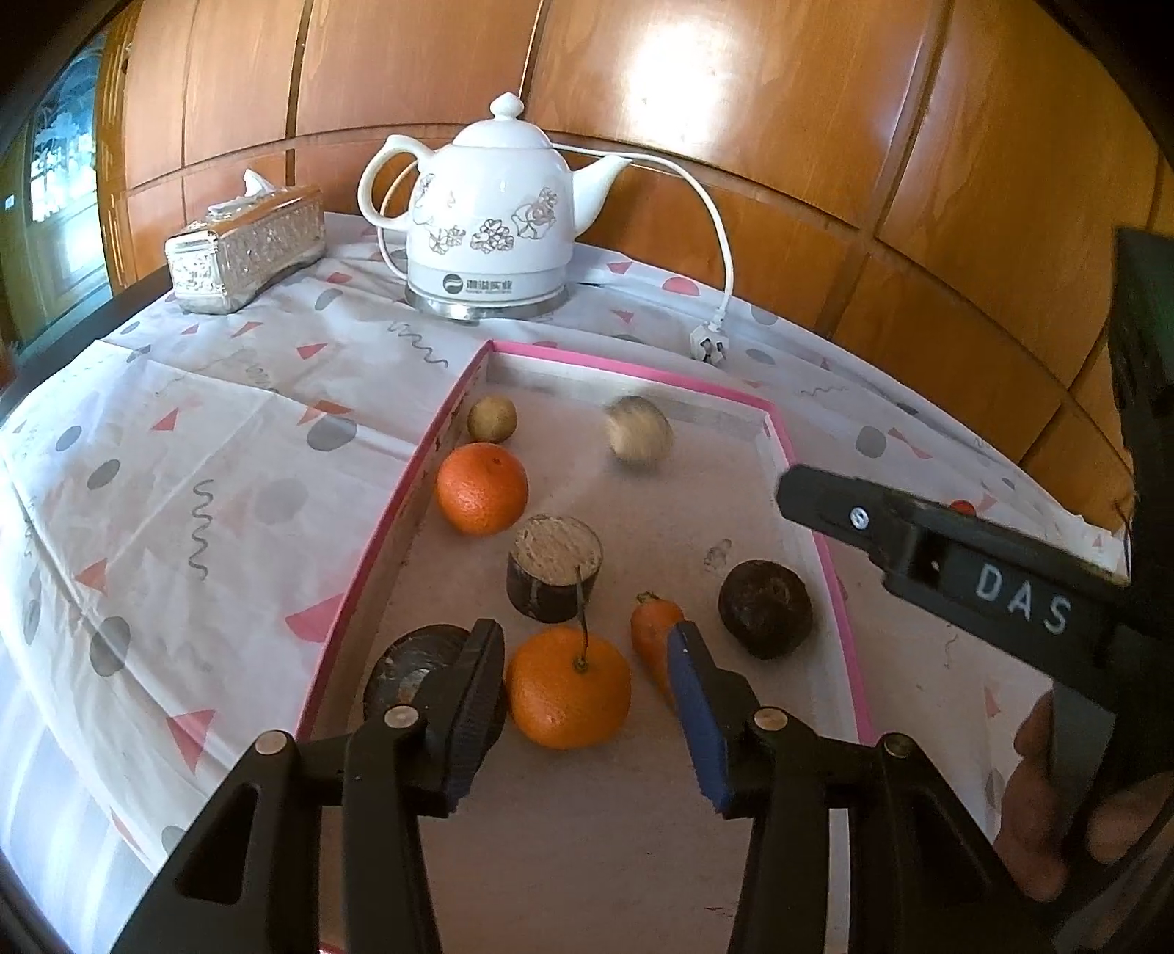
How much distance separates the camera from the pink-rimmed tray near (593, 849)? Tell me briefly.
The pink-rimmed tray near (593, 849) sits about 4.6 inches away.
How much distance separates the camera from the orange fruit near (483, 492)? Tell me briefly.
The orange fruit near (483, 492) sits about 6.7 inches away.
How much distance separates the camera from the white teapot near (495, 216)? Tell me briefly.
The white teapot near (495, 216) sits about 11.0 inches away.
Hey, how wide's the orange fruit near (483, 492)? Tell me briefly.
Close to 1.5 inches.
